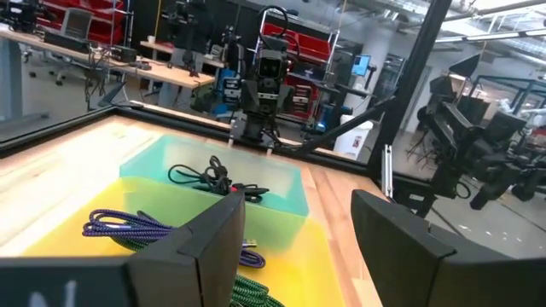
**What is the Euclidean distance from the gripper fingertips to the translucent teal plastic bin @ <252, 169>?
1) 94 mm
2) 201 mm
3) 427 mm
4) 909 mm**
3) 427 mm

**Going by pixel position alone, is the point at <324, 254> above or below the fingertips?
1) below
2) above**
1) below

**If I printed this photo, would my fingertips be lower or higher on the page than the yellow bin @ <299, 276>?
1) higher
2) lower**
1) higher

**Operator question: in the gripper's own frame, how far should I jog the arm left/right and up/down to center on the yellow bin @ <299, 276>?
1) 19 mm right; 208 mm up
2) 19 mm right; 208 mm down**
2) 19 mm right; 208 mm down

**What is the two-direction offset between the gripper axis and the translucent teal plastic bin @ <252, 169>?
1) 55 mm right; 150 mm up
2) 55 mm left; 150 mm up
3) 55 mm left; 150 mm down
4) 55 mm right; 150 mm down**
3) 55 mm left; 150 mm down

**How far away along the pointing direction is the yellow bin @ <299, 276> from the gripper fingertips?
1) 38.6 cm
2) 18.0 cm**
2) 18.0 cm

